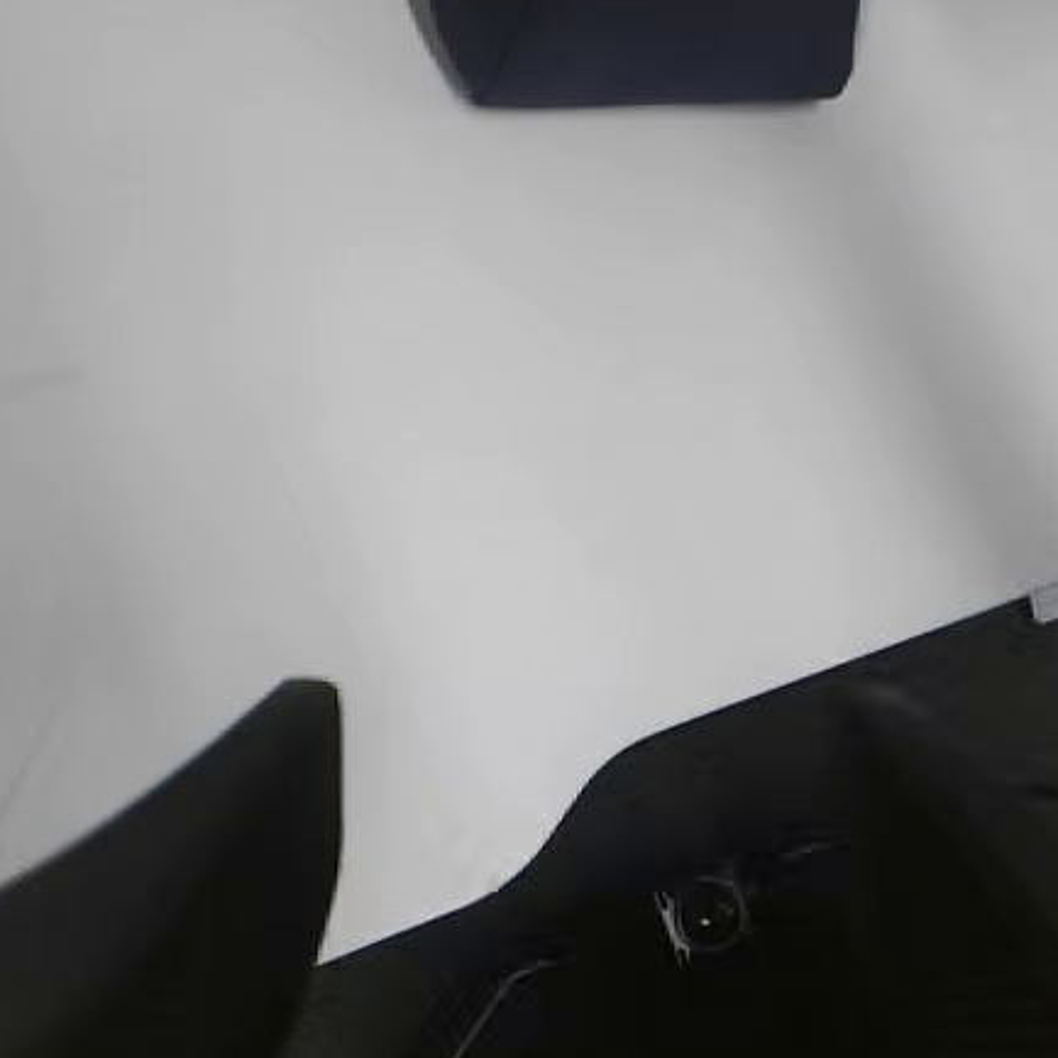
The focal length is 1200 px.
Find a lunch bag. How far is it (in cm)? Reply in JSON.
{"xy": [651, 28], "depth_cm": 35.7}
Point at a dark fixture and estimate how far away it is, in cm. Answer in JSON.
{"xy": [712, 915], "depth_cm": 90.1}
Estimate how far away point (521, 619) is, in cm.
34.5
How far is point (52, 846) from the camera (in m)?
0.30
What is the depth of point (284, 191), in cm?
37.5
